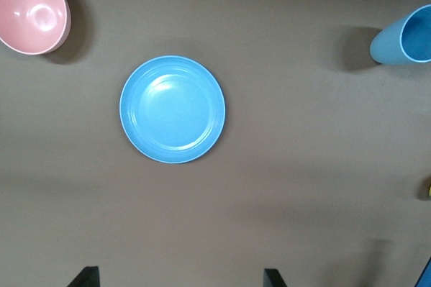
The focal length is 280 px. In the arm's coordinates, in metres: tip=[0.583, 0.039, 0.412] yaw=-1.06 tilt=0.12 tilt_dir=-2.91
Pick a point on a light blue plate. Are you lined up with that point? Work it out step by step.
Light blue plate: pixel (173, 109)
Going straight down, the gripper lands at: (201, 156)
Offset right in the picture ≈ -0.055 m
Offset up in the picture ≈ 0.095 m
Picture right, in the arm's axes = (cos(yaw), sin(yaw)) = (cos(-1.06), sin(-1.06)) = (0.489, -0.872)
Picture up, in the arm's axes = (-sin(yaw), cos(yaw)) = (0.872, 0.489)
Move = offset right × picture right + offset up × picture up = -0.055 × (0.489, -0.872) + 0.095 × (0.872, 0.489) = (0.056, 0.094) m
Target = tip + move = (0.583, 0.039) + (0.056, 0.094) = (0.639, 0.133) m
Length of the move = √(0.056² + 0.094²) = 0.109 m
Lined up (within 0.02 m)? 0.109 ≥ 0.02, so no
